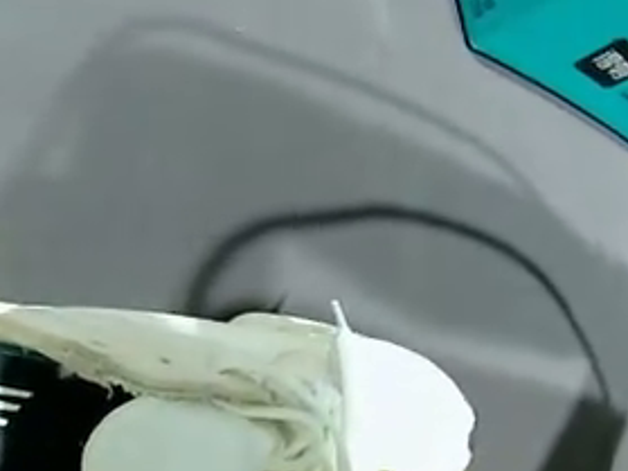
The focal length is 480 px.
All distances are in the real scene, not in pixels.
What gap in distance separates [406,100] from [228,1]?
0.123 m

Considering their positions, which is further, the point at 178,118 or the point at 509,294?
the point at 509,294

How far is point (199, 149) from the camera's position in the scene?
22.6 cm

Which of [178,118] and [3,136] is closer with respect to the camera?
[3,136]

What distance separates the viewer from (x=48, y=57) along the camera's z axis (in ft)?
0.667

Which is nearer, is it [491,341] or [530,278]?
[491,341]

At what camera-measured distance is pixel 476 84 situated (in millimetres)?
327

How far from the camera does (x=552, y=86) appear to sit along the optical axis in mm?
363

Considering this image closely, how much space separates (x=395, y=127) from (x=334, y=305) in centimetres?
11.7

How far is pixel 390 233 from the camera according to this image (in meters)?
0.262

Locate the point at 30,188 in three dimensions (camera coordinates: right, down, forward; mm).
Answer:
(-126, -25, 187)

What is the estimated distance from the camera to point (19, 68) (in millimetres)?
196

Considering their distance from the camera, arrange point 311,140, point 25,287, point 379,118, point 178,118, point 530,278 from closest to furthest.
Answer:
1. point 25,287
2. point 178,118
3. point 311,140
4. point 379,118
5. point 530,278

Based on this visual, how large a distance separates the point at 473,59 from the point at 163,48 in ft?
0.744

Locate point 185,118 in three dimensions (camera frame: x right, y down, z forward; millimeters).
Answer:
(-62, -60, 227)

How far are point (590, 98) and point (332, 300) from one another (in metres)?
0.319

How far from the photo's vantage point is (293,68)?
26.1cm

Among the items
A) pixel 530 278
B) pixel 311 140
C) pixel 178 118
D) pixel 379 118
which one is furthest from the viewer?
pixel 530 278

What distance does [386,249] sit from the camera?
0.259 metres

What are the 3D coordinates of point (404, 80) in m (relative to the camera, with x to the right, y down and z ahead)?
(0.059, -0.101, 0.295)

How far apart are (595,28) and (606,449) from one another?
1.090 ft

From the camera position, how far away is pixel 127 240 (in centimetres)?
20.2

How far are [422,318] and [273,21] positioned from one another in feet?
0.628
